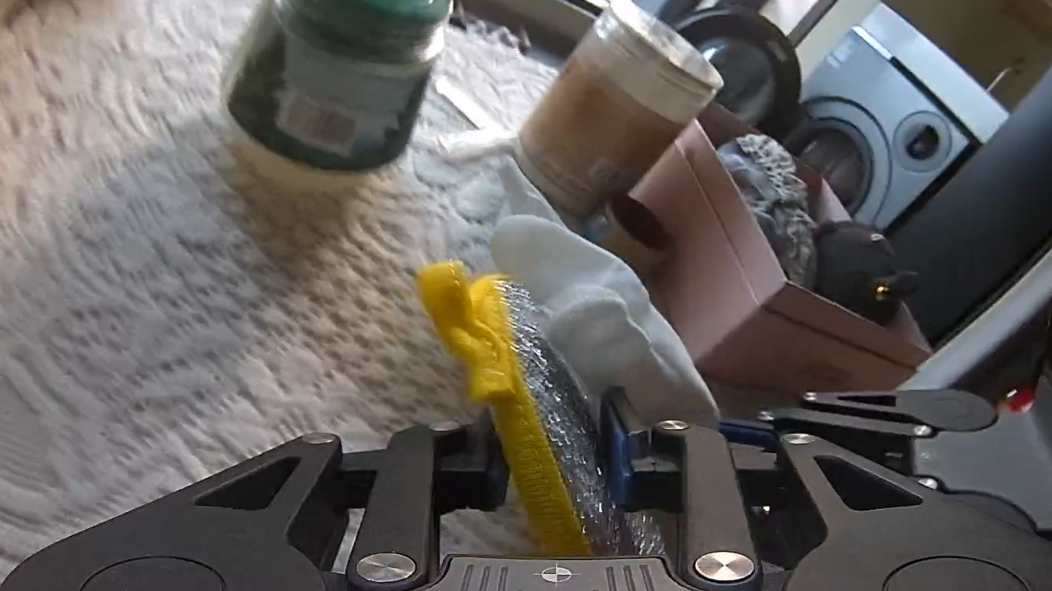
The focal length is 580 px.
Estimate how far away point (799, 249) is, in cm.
34.7
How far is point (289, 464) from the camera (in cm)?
8.1
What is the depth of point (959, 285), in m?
1.185
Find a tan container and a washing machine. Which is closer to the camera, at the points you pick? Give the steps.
Tan container: pixel (635, 82), depth ≈ 26.5 cm
Washing machine: pixel (891, 117), depth ≈ 142.1 cm
Comparison: 26.5 < 142.1
Closer to the camera: tan container
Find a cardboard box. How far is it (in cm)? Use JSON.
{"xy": [750, 328], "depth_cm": 25.6}
